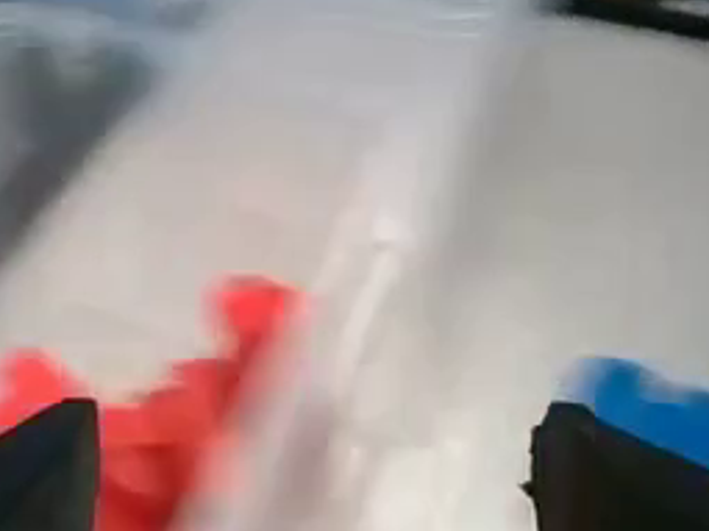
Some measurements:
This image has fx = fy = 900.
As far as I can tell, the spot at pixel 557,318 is 0.42 meters from the camera.
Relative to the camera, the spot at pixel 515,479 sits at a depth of 0.37 meters.
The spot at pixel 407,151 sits 0.49 meters from the camera.
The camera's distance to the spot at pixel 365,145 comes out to 0.49 meters.
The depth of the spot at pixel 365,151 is 0.49 meters.
